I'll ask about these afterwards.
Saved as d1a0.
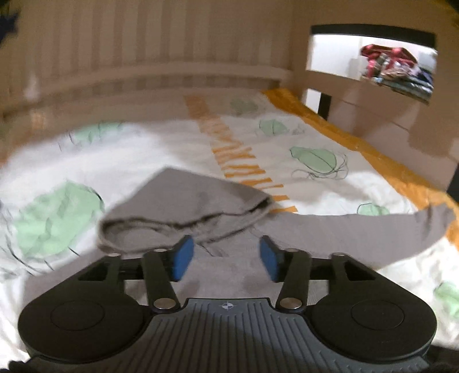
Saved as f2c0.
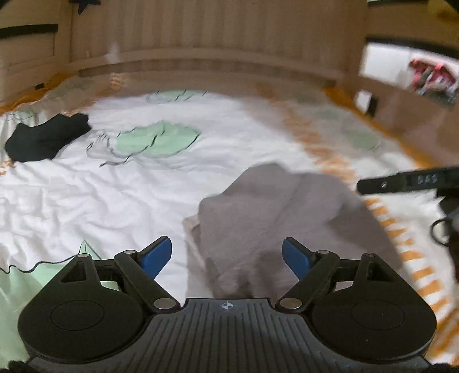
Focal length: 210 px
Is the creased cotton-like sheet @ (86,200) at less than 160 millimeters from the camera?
no
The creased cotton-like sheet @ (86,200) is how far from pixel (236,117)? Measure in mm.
507 millimeters
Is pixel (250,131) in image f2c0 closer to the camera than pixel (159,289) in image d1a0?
no
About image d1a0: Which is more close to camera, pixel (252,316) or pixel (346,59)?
pixel (252,316)
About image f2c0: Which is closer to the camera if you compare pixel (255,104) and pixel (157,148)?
pixel (157,148)
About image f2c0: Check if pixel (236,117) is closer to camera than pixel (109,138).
no
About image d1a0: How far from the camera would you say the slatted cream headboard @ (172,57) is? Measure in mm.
876 millimeters
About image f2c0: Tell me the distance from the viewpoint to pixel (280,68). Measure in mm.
1075 millimeters
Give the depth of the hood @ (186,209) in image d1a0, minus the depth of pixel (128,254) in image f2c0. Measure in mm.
230 millimeters
